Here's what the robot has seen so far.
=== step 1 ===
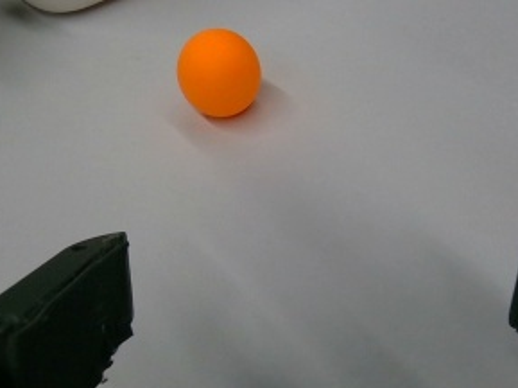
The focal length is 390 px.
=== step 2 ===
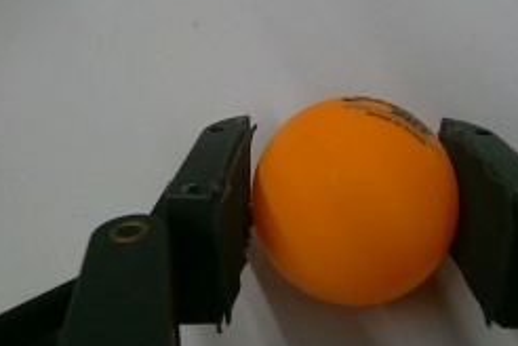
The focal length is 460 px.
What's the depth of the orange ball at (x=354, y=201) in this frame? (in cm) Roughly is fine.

7

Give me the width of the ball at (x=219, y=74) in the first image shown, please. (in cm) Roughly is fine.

4

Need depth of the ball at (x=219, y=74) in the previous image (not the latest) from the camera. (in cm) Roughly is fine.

17

